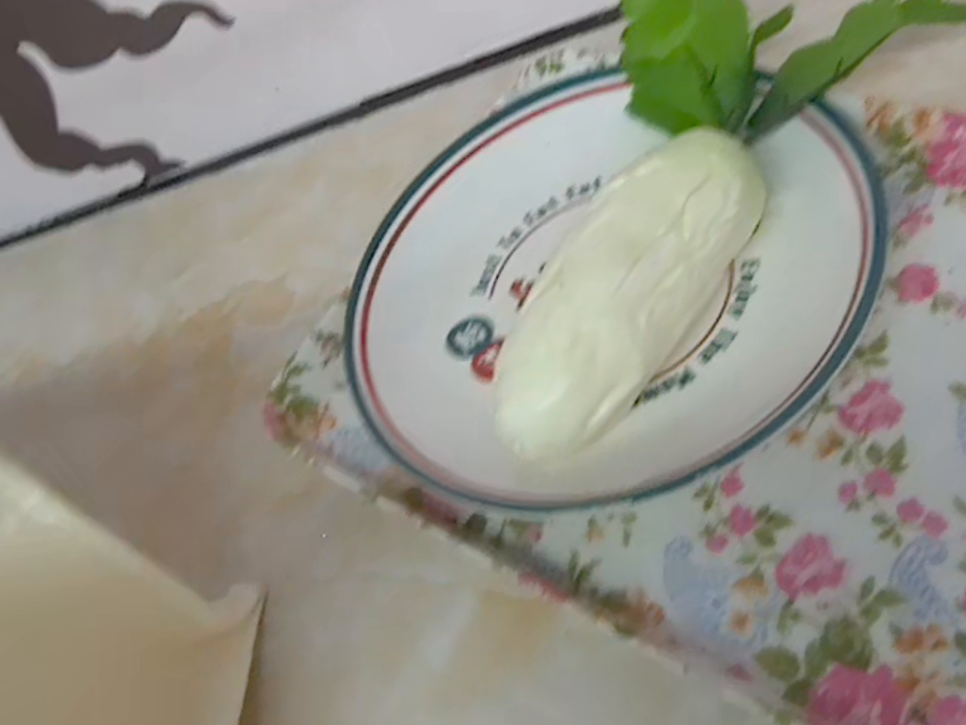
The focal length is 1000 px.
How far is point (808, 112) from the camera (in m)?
0.376
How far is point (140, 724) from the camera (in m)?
0.271
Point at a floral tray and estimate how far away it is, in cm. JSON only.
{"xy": [923, 572], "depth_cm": 28.5}
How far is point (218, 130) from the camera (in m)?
0.553
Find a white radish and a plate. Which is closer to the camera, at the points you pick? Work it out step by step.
White radish: pixel (625, 299), depth ~ 31.5 cm
Plate: pixel (465, 242), depth ~ 40.7 cm
Depths: 31.5 < 40.7
Closer: white radish
